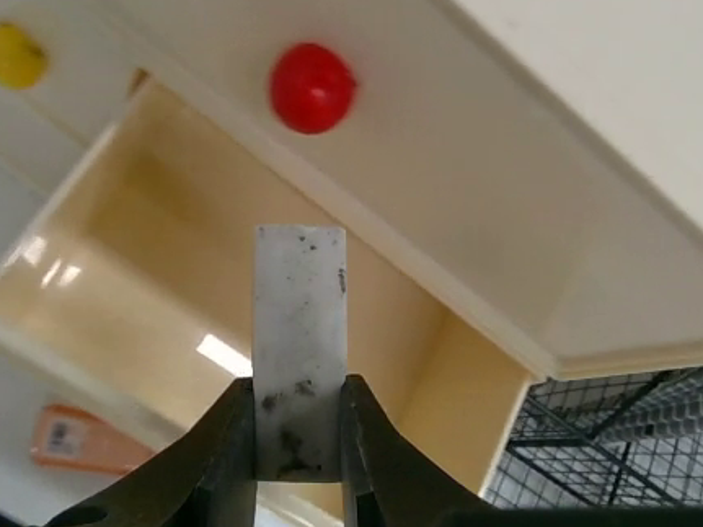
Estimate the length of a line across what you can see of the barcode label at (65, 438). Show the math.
Physical size ≈ 1.6 cm
Edges: (46, 435), (84, 441)
Size in pixels = √((84 − 46)² + (441 − 435)²) = 38 px
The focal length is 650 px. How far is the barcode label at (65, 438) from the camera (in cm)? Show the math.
Depth = focal length × physical size ÷ size in pixels = 650 × 1.6 ÷ 38 = 27.4 cm
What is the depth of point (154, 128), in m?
0.211
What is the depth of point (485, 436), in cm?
20.8
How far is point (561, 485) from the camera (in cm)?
38.8
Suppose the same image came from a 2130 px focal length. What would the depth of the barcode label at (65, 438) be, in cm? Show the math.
Depth = focal length × physical size ÷ size in pixels = 2130 × 1.6 ÷ 38 = 89.7 cm
